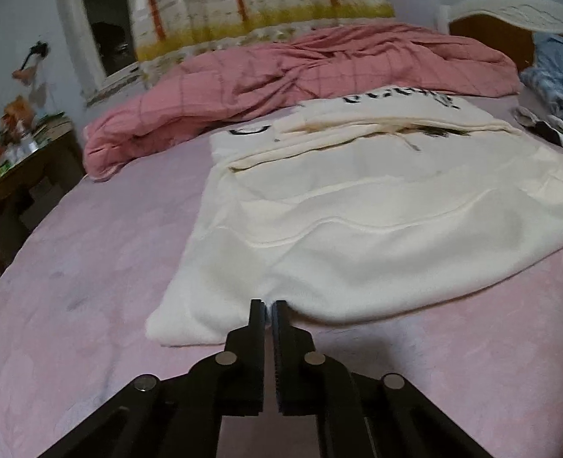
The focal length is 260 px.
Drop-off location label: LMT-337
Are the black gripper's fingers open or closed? Closed, or very nearly so
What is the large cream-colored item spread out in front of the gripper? It is a piece of cream fabric that looks like a garment with dark lettering or print on it.
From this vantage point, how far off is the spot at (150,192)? about 15.4 in
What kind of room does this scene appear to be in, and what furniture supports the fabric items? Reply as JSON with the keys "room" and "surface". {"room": "bedroom", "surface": "bed"}
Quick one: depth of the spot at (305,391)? about 2.6 in
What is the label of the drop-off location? The drop-off location label is LMT-337.
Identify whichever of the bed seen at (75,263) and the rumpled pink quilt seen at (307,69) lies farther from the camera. the rumpled pink quilt
